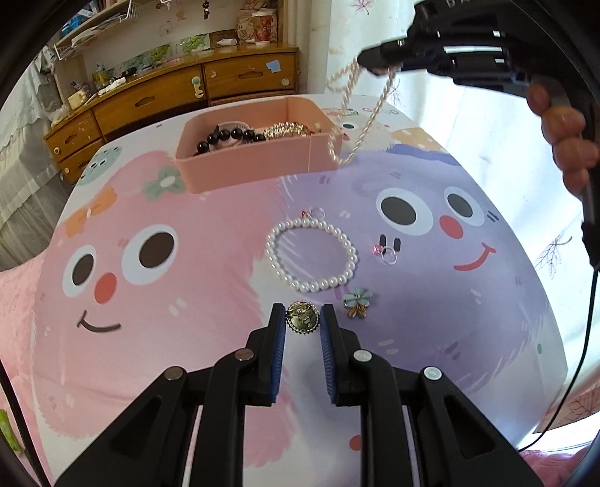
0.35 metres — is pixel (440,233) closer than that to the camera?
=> Yes
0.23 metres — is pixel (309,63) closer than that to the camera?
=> No
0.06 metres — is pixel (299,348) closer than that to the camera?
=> No
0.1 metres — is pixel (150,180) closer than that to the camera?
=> No
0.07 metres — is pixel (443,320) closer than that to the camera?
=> No
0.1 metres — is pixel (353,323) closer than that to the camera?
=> No
